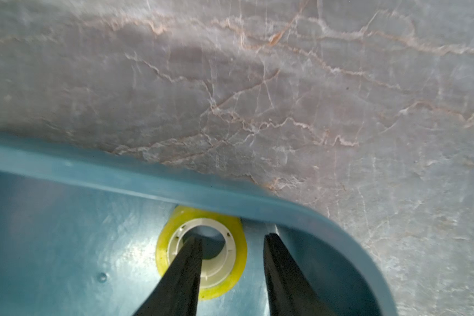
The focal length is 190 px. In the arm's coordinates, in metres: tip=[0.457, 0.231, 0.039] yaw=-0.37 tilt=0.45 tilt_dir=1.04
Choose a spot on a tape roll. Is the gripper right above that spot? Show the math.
Tape roll: at (223, 269)
Where the gripper would land: (233, 242)
Error right in the picture ≈ -0.005 m
Error up in the picture ≈ -0.015 m
Picture right, in the arm's axes = (cos(yaw), sin(yaw)) = (cos(-0.37), sin(-0.37)) = (0.932, -0.362)
Picture up, in the arm's axes = (-sin(yaw), cos(yaw)) = (0.362, 0.932)
Move = error right × picture right + error up × picture up = -0.005 × (0.932, -0.362) + (-0.015) × (0.362, 0.932) = (-0.010, -0.012) m
New position = tip + move = (0.457, 0.231) + (-0.010, -0.012) = (0.447, 0.219) m
Length of the move = √((-0.010)² + (-0.012)²) = 0.016 m
Lined up (within 0.02 m)? 0.016 < 0.02, so yes
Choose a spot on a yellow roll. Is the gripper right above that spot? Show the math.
Yellow roll: at (216, 290)
Where the gripper would land: (233, 242)
Error right in the picture ≈ -0.009 m
Error up in the picture ≈ -0.024 m
Picture right, in the arm's axes = (cos(yaw), sin(yaw)) = (cos(-0.37), sin(-0.37)) = (0.932, -0.362)
Picture up, in the arm's axes = (-sin(yaw), cos(yaw)) = (0.362, 0.932)
Move = error right × picture right + error up × picture up = -0.009 × (0.932, -0.362) + (-0.024) × (0.362, 0.932) = (-0.017, -0.019) m
New position = tip + move = (0.457, 0.231) + (-0.017, -0.019) = (0.440, 0.212) m
Length of the move = √((-0.017)² + (-0.019)²) = 0.025 m
Lined up (within 0.02 m)? 0.025 ≥ 0.02, so no
